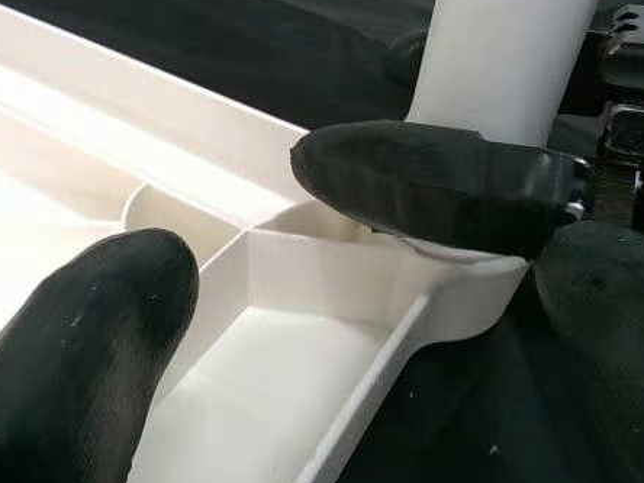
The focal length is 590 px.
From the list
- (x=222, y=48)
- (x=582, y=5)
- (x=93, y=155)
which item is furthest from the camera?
(x=222, y=48)

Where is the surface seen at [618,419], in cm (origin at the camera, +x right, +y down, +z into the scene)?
(4.0, 2.4, 8.1)

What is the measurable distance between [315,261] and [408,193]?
0.04 m

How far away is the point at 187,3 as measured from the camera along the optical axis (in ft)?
1.11

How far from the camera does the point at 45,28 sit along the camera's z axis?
230 mm

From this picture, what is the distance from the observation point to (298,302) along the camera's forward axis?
17.1cm

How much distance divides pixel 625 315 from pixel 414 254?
0.261 feet

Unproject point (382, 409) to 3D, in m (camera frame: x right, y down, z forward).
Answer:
(0.017, 0.047, 0.169)

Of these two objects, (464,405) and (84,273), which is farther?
(464,405)

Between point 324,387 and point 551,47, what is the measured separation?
10.2 cm

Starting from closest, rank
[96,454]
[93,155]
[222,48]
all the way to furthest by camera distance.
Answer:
[96,454] → [93,155] → [222,48]

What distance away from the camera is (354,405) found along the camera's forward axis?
0.13 meters

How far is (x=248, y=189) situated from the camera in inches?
7.86

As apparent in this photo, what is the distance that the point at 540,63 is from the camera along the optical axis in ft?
0.46

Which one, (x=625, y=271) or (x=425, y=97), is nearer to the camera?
(x=625, y=271)

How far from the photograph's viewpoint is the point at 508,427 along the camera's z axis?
0.17m

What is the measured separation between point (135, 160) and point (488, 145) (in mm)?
133

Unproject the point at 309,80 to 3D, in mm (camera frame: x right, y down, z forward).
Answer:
(-6, -80, 289)

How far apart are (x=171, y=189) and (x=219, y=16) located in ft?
0.60

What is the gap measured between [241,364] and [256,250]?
3.2 centimetres

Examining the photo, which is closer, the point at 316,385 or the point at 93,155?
the point at 316,385

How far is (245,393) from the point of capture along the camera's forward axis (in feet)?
0.51

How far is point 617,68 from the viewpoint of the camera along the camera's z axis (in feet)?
0.44
